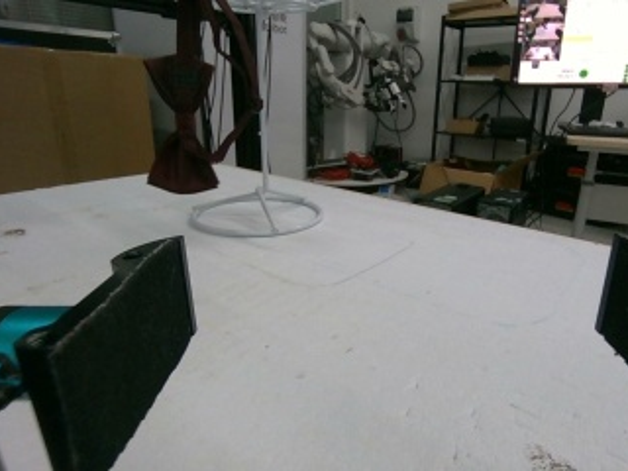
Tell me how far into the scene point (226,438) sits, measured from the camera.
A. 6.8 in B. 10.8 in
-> A. 6.8 in
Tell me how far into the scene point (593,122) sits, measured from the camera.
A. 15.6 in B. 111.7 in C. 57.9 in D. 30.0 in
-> C. 57.9 in
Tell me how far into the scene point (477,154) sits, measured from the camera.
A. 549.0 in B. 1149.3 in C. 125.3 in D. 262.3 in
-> C. 125.3 in
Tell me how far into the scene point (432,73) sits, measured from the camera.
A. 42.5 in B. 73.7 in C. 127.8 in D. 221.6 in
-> C. 127.8 in
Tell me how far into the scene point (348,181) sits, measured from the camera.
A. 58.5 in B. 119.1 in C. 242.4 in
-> B. 119.1 in
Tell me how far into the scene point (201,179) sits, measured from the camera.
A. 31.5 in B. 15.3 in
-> B. 15.3 in
